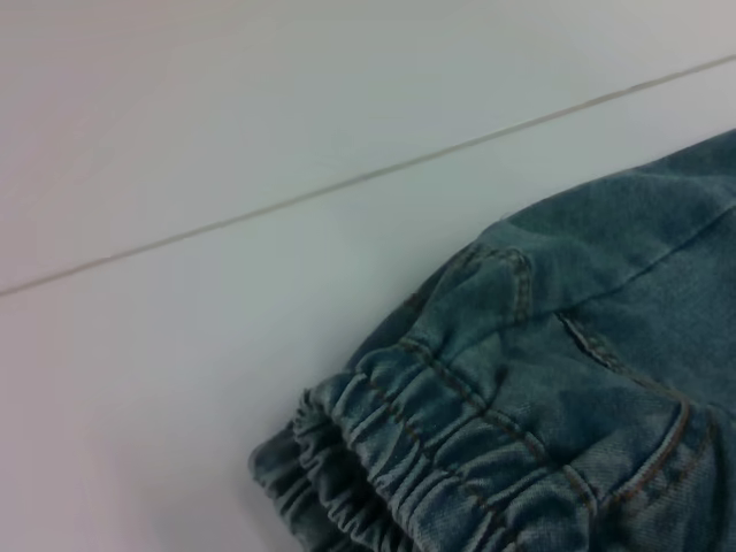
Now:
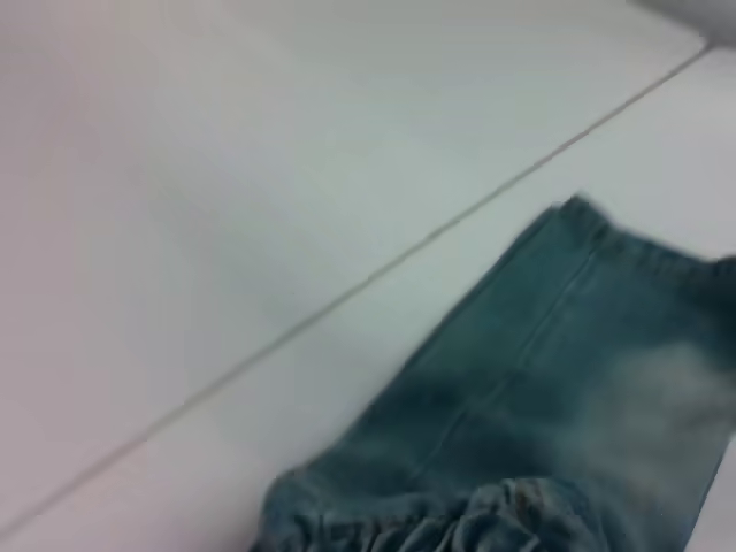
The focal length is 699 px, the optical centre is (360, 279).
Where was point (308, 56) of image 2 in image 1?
out of view
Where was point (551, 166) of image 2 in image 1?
out of view
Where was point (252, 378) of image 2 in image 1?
[541, 168]
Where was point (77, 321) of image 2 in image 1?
[355, 88]
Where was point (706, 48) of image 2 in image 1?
out of view
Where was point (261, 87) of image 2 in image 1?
out of view
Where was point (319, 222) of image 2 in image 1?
[628, 40]
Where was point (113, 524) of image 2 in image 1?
[377, 267]
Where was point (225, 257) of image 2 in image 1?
[517, 56]
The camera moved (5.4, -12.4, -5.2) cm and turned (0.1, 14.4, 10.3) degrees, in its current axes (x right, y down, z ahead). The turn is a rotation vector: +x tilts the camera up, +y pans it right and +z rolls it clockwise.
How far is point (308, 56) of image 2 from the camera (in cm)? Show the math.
Same point in image 1: out of view, so can't triangulate
Depth ~ 67.1 cm
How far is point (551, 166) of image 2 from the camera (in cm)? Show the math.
Same point in image 1: out of view, so can't triangulate
Depth ~ 58.8 cm
